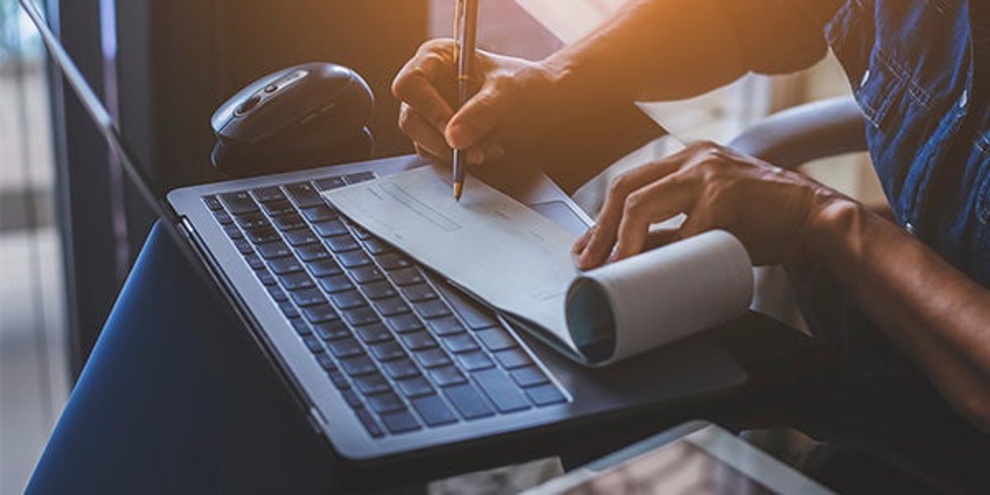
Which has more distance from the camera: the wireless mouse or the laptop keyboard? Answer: wireless mouse
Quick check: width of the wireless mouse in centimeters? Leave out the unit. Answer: 6.0
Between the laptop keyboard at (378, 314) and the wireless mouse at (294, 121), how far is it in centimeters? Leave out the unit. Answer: 20.0
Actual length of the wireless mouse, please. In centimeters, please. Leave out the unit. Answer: 10.1
